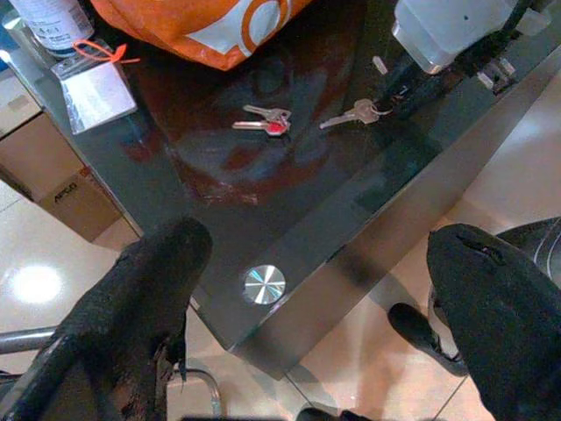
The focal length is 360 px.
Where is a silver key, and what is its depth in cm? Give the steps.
Location: (273, 114)
Opposite edges: (248, 111), (289, 116)
Apparent size = √((289 − 248)² + (116 − 111)²) = 41 px
Physical size ≈ 3.8 cm
Distance = focal length × physical size / apparent size = 360 × 3.8 / 41 = 33.4 cm
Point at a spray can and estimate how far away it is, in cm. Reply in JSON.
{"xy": [59, 22], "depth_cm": 34.2}
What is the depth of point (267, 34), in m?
0.337
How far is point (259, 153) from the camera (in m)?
0.296
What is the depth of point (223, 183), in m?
0.286
